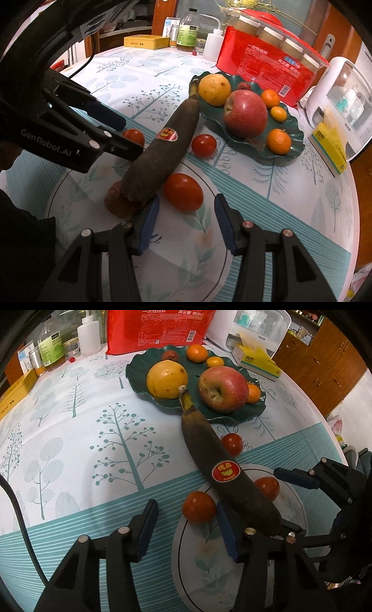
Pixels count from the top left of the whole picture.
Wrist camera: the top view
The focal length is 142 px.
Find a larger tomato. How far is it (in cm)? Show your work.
Location: (183, 192)
Opposite edges: (167, 177), (199, 207)
Size in the image = √((199 - 167)² + (207 - 177)²) = 44 px
Real size ≈ 3.6 cm
Depth = focal length × real size / size in the image = 142 × 3.6 / 44 = 11.6 cm
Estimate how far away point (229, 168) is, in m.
0.165
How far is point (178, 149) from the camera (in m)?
0.131
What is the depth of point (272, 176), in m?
0.170
